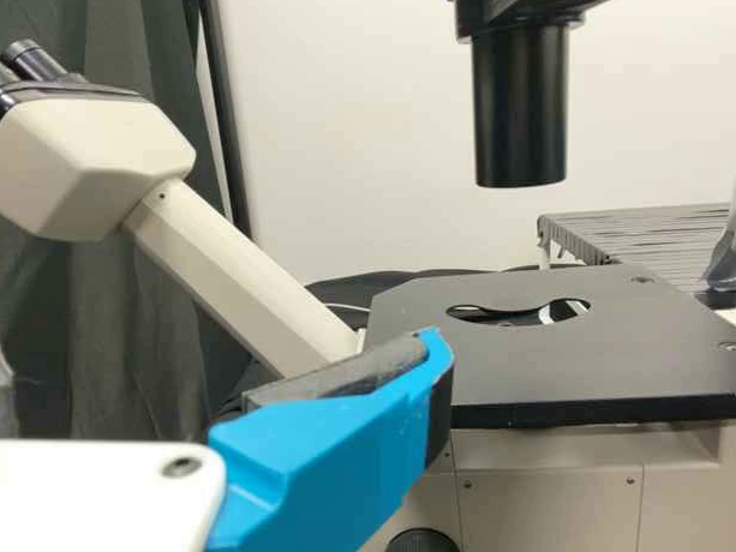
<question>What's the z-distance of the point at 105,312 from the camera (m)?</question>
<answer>Close to 0.987m.</answer>
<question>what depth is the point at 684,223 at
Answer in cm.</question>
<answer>Roughly 61.7cm from the viewpoint.</answer>
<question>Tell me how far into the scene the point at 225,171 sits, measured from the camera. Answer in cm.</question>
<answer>Around 120.4cm.</answer>
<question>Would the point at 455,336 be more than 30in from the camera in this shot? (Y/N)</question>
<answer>N</answer>
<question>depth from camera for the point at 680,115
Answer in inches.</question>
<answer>Roughly 41.0in from the viewpoint.</answer>
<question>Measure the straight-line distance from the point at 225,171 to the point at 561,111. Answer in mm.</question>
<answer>Looks like 1053mm.</answer>
